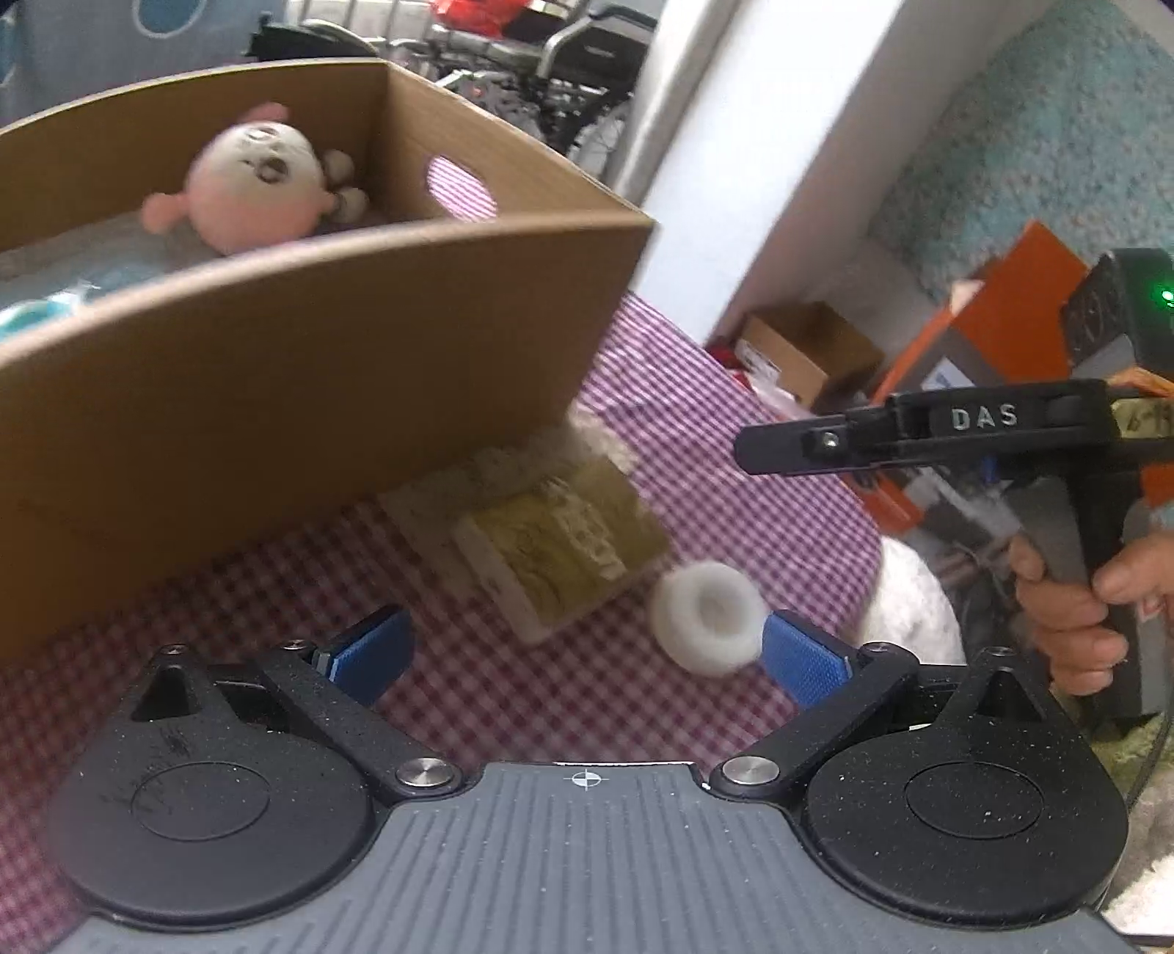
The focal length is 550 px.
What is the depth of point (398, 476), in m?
0.220
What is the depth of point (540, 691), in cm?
19.9
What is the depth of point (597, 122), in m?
1.099
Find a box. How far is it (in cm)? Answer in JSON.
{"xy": [776, 336], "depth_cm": 102.6}
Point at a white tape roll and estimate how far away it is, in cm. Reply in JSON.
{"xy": [706, 614], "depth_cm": 23.1}
